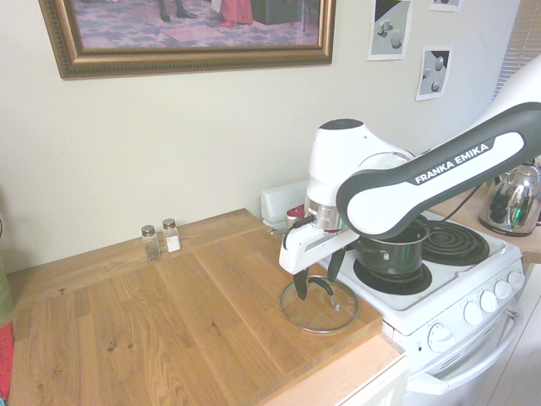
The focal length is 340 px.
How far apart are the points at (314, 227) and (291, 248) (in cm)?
5.6
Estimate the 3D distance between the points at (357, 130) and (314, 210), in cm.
15.0
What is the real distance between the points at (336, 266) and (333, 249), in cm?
6.8
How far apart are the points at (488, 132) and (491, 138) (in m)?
0.007
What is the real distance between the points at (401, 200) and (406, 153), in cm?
13.2
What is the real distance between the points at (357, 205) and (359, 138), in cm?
12.6
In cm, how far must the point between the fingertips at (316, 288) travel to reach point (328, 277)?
4.1
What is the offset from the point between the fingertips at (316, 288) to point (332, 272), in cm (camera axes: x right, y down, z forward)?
3.5, -3.0, 0.9
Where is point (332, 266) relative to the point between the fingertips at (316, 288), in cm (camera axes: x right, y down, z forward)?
3.4, -4.5, 0.4
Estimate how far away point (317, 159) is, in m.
0.537
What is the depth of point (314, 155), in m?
0.543
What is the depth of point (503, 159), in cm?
36.9
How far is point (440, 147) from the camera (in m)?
0.395
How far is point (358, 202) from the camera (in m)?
0.437
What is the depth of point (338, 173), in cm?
52.8
